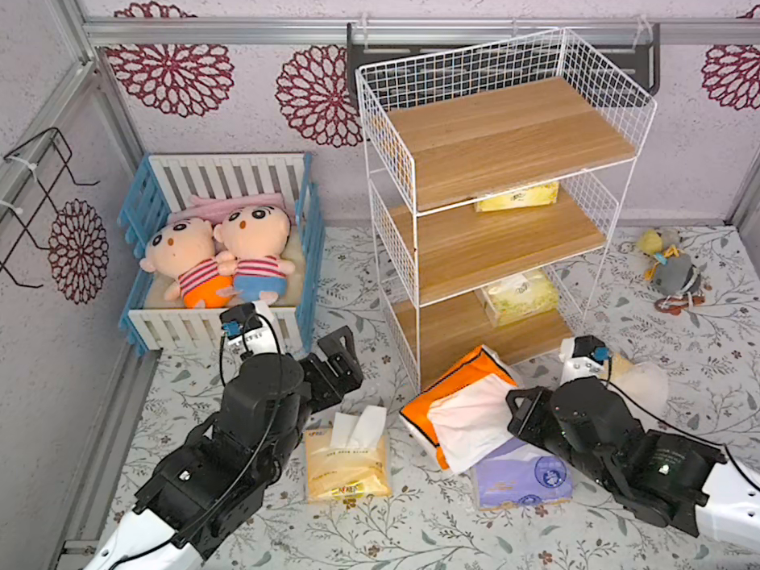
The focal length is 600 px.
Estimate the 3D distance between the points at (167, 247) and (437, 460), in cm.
58.5
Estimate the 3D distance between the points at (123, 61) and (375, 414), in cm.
72.1
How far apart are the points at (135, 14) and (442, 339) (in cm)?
72.1
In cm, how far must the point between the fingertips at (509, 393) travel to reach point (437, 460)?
13.0
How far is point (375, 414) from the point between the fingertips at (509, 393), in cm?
20.0
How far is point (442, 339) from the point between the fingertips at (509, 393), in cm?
27.4
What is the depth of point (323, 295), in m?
1.130
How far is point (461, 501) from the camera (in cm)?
88.2
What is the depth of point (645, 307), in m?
1.112
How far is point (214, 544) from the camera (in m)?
0.517
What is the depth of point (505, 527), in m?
0.860
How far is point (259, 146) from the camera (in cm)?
113.8
